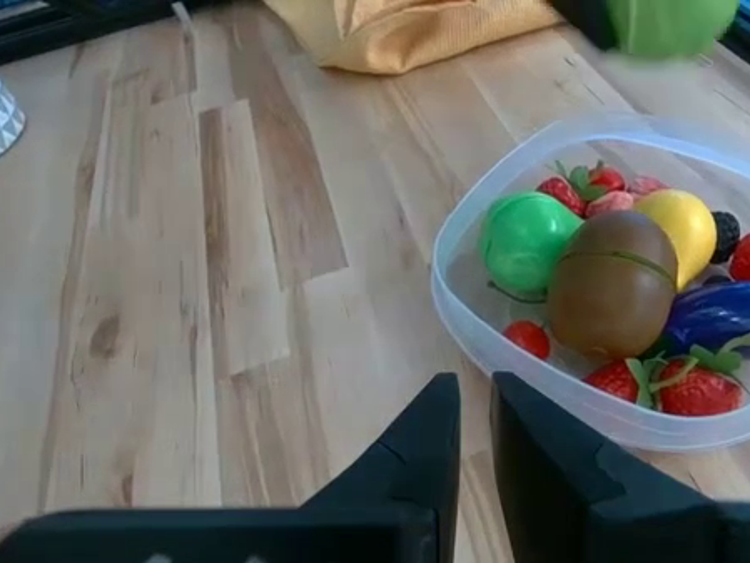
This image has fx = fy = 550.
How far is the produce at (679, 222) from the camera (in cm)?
26.0
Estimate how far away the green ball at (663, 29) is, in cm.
18.0
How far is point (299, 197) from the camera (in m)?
0.380
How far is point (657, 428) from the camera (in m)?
0.221
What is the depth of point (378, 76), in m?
0.461
